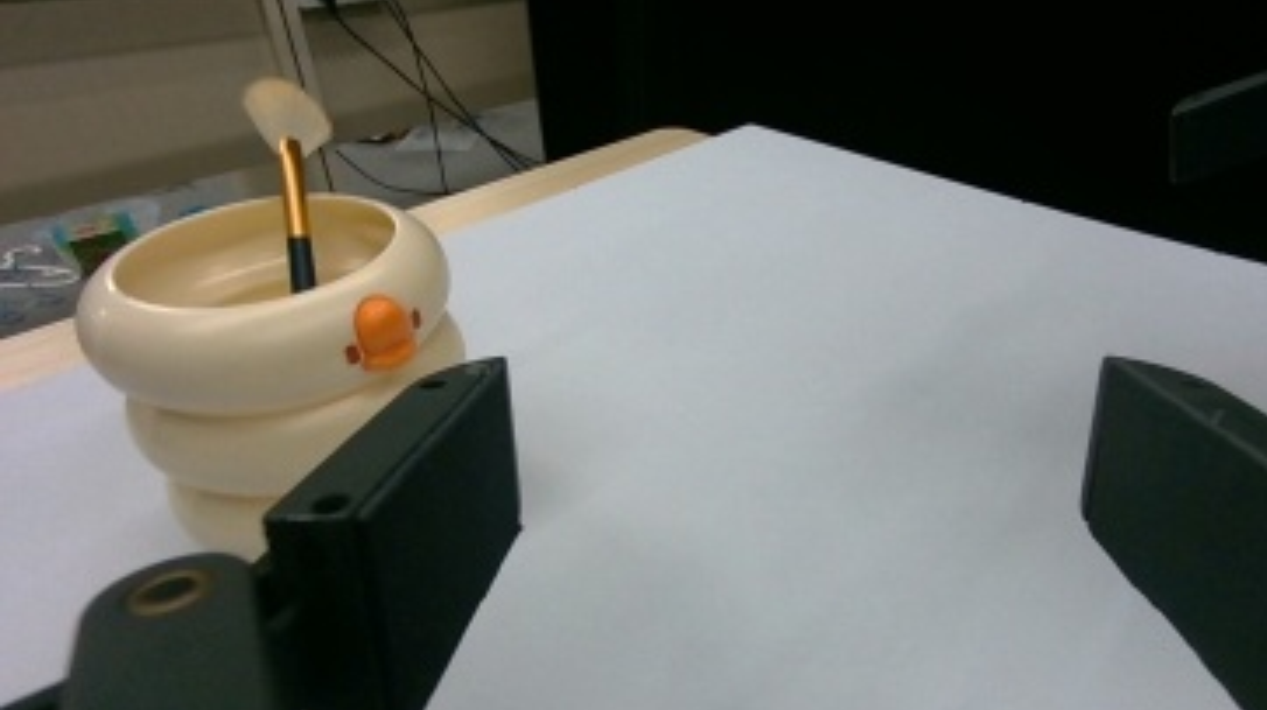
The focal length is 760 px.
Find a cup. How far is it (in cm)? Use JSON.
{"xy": [253, 368], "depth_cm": 20.2}
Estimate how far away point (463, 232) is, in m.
0.471
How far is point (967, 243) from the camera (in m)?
0.476
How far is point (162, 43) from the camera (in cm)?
125.3
